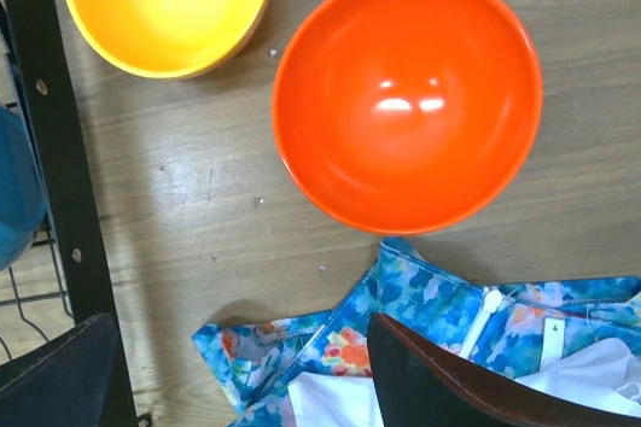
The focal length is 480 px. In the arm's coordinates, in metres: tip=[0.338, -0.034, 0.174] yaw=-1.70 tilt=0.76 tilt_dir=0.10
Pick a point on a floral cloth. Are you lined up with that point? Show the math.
Floral cloth: at (436, 296)
Spot straight below the gripper: (301, 260)
Offset right in the picture ≈ 0.076 m
Offset up in the picture ≈ -0.012 m
Picture right, in the arm's axes = (cos(yaw), sin(yaw)) = (cos(-1.70), sin(-1.70)) = (-0.129, -0.992)
Picture up, in the arm's axes = (-sin(yaw), cos(yaw)) = (0.992, -0.129)
Move = offset right * picture right + offset up * picture up = 0.076 * (-0.129, -0.992) + (-0.012) * (0.992, -0.129) = (-0.022, -0.074) m
Target = tip + move = (0.338, -0.034) + (-0.022, -0.074) = (0.316, -0.108) m
Distance to move = sqrt((-0.022)^2 + (-0.074)^2) = 0.077 m
Lined up (within 0.02 m)? 0.077 >= 0.02, so no
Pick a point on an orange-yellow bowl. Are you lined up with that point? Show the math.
Orange-yellow bowl: at (164, 15)
Spot straight below the gripper: (301, 260)
Offset right in the picture ≈ -0.076 m
Offset up in the picture ≈ 0.146 m
Picture right, in the arm's axes = (cos(yaw), sin(yaw)) = (cos(-1.70), sin(-1.70)) = (-0.129, -0.992)
Picture up, in the arm's axes = (-sin(yaw), cos(yaw)) = (0.992, -0.129)
Move = offset right * picture right + offset up * picture up = -0.076 * (-0.129, -0.992) + 0.146 * (0.992, -0.129) = (0.155, 0.057) m
Target = tip + move = (0.338, -0.034) + (0.155, 0.057) = (0.493, 0.023) m
Distance to move = sqrt(0.155^2 + 0.057^2) = 0.165 m
Lined up (within 0.02 m)? 0.165 >= 0.02, so no
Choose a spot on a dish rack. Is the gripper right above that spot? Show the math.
Dish rack: at (60, 214)
Spot straight below the gripper: (301, 260)
Offset right in the picture ≈ -0.125 m
Offset up in the picture ≈ 0.032 m
Picture right, in the arm's axes = (cos(yaw), sin(yaw)) = (cos(-1.70), sin(-1.70)) = (-0.129, -0.992)
Picture up, in the arm's axes = (-sin(yaw), cos(yaw)) = (0.992, -0.129)
Move = offset right * picture right + offset up * picture up = -0.125 * (-0.129, -0.992) + 0.032 * (0.992, -0.129) = (0.048, 0.120) m
Target = tip + move = (0.338, -0.034) + (0.048, 0.120) = (0.386, 0.086) m
Distance to move = sqrt(0.048^2 + 0.120^2) = 0.129 m
Lined up (within 0.02 m)? 0.129 >= 0.02, so no
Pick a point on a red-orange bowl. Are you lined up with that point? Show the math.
Red-orange bowl: at (406, 97)
Spot straight below the gripper: (301, 260)
Offset right in the picture ≈ 0.060 m
Offset up in the picture ≈ 0.090 m
Picture right, in the arm's axes = (cos(yaw), sin(yaw)) = (cos(-1.70), sin(-1.70)) = (-0.129, -0.992)
Picture up, in the arm's axes = (-sin(yaw), cos(yaw)) = (0.992, -0.129)
Move = offset right * picture right + offset up * picture up = 0.060 * (-0.129, -0.992) + 0.090 * (0.992, -0.129) = (0.082, -0.071) m
Target = tip + move = (0.338, -0.034) + (0.082, -0.071) = (0.420, -0.105) m
Distance to move = sqrt(0.082^2 + (-0.071)^2) = 0.108 m
Lined up (within 0.02 m)? 0.108 >= 0.02, so no
